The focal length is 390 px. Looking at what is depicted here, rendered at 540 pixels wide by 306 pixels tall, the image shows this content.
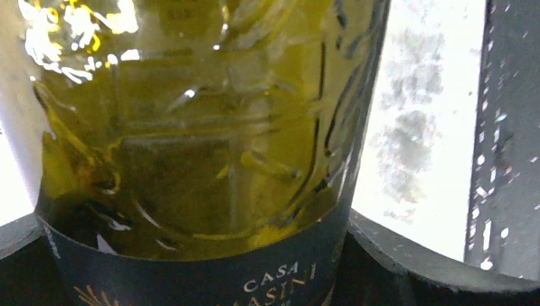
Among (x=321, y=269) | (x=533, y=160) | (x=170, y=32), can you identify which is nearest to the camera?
(x=170, y=32)

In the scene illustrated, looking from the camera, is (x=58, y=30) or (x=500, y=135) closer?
(x=58, y=30)

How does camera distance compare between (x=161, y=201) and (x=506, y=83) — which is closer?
(x=161, y=201)

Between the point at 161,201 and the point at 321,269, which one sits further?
the point at 321,269

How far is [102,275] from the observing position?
2.73 inches

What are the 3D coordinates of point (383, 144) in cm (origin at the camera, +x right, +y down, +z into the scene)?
(9.1, -0.7, 32.8)

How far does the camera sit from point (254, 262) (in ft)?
0.23

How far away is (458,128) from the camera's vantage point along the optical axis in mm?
302

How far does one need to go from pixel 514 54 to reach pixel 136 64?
29.7 centimetres

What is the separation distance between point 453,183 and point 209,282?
0.910ft

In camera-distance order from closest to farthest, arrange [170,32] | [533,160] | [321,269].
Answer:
[170,32] → [321,269] → [533,160]

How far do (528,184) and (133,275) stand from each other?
0.957 feet

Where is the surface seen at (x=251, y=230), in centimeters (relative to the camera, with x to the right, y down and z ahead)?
(-0.4, 1.4, 7.0)

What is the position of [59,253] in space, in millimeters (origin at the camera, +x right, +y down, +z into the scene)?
(-44, 21, 77)

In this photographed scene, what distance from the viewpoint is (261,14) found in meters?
0.06

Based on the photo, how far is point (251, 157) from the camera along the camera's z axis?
0.07 meters

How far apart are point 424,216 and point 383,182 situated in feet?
0.13

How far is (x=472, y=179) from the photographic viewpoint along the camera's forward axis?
0.30 m

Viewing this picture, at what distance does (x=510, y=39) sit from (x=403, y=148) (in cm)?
10.2

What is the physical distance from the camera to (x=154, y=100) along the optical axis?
59 millimetres

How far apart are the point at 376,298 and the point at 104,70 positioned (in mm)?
74

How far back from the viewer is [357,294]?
10.1 cm

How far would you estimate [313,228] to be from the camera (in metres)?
0.08
